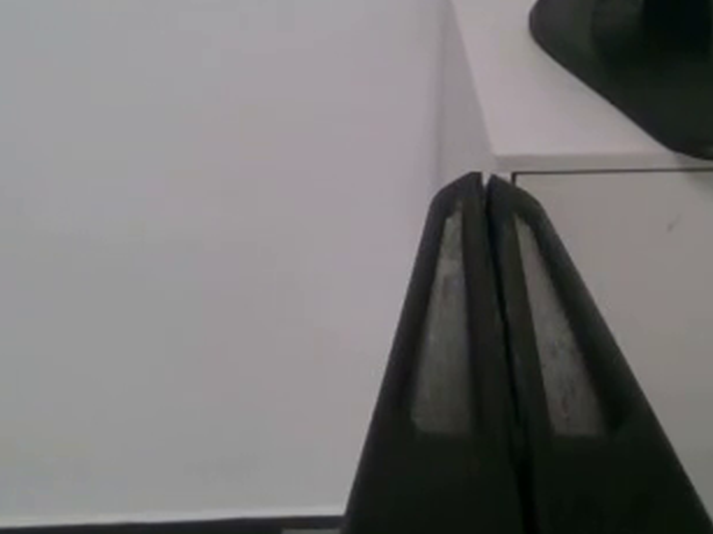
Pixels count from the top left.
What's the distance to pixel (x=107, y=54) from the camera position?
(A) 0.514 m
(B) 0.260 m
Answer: A
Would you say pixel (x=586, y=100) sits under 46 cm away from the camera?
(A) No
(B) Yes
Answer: B
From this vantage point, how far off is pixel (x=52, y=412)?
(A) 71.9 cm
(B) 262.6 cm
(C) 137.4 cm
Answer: A
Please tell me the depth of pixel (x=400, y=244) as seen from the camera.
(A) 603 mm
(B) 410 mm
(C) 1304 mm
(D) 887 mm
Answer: A
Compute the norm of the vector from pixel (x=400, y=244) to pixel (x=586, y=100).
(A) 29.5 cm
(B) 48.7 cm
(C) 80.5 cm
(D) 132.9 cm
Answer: A
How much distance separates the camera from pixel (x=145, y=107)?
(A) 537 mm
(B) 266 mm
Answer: A
